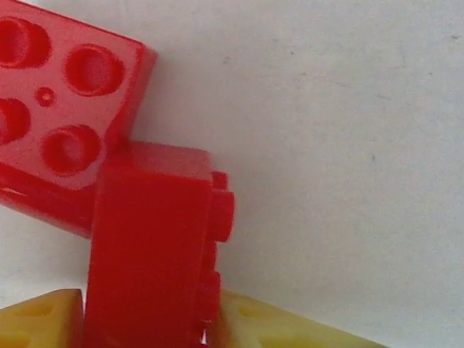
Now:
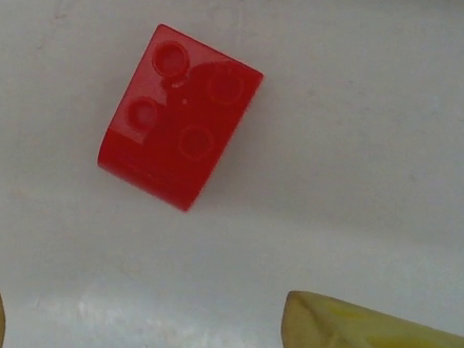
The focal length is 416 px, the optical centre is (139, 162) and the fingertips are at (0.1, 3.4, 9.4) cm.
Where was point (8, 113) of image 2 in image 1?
out of view
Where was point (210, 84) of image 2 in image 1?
[75, 69]
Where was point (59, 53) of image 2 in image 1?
out of view
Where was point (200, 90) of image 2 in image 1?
[64, 79]
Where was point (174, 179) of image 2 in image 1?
[52, 196]
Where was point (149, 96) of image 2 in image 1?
out of view
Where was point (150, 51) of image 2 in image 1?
out of view
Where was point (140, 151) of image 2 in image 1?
[2, 168]
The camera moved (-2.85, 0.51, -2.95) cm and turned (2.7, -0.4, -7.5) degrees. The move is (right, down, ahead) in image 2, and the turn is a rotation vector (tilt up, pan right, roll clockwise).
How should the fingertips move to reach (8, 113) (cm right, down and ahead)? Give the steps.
Match in image 1: out of view, so can't triangulate
Depth by eye: about 14.2 cm
Right of the camera = (x - centre x) * depth / focal length = (8 - 139) * 14.2 / 416 = -4.5 cm
Down from the camera = (y - centre y) * depth / focal length = (113 - 162) * 14.2 / 416 = -1.7 cm
From the fingertips = (right, down, depth) - fingertips = (-4.5, -1.7, 14.2) - (0.1, 3.4, 9.4) = (-4.6, -5.1, 4.8) cm
Between the fingers? no
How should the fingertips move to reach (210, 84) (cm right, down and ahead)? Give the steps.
Match in image 1: (75, 69)
Lens distortion: small
Without the rotation = (75, 69) rotated by (-2.7, 0.4, 7.5) degrees = (90, 82)
Disparity in x = 90 - 210 = -120 px
Pixels from centre = 90 - 139 = -49 px
Depth = (focal length * move right - pixels from centre * move ahead) / disparity = (416 * (-2.85) - (-49) * (-2.95)) / (-120) = (-1185.6 - 144.55) / (-120) = -1330.15 / (-120) = 11.1 cm
Right of the camera = (x - centre x) * depth / focal length = (210 - 139) * 11.1 / 416 = 1.9 cm
Down from the camera = (y - centre y) * depth / focal length = (84 - 162) * 11.1 / 416 = -2.1 cm
From the fingertips = (right, down, depth) - fingertips = (1.9, -2.1, 11.1) - (0.1, 3.4, 9.4) = (1.8, -5.5, 1.7) cm
Between the fingers? no
